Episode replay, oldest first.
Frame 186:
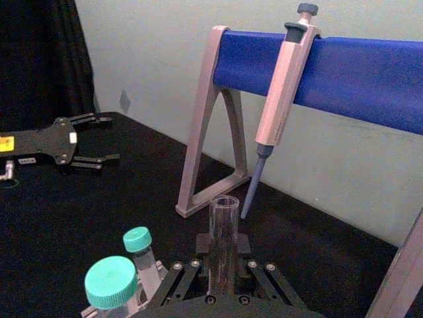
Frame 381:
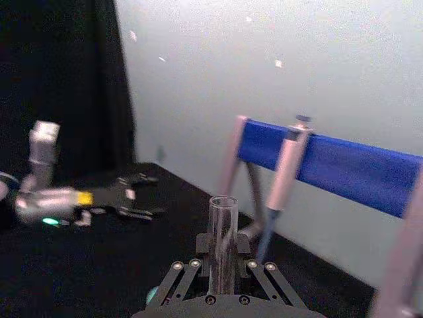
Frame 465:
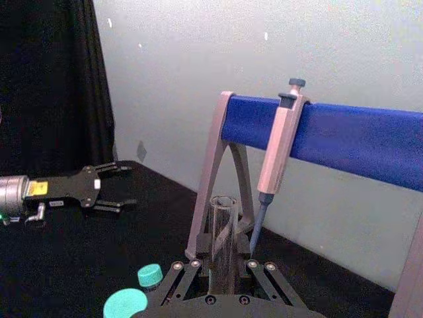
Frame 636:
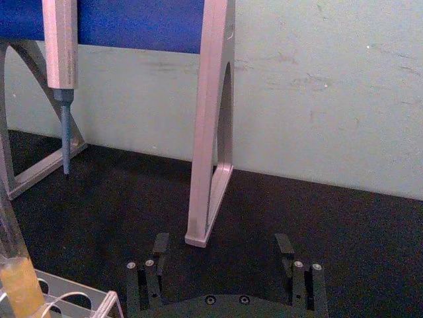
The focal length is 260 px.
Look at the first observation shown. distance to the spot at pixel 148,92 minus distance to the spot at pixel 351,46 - 46.4 cm.
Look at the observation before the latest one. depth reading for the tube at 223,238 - 14.0 cm.
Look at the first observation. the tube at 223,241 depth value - 14.0 cm.
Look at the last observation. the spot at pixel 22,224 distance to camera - 32.8 cm.
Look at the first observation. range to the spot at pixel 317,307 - 29.0 cm.
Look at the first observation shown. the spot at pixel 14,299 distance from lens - 29.8 cm.
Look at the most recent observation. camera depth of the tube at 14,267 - 17.0 cm.
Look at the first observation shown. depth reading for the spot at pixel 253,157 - 50.5 cm.
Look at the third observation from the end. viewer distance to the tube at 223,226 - 14.1 cm.
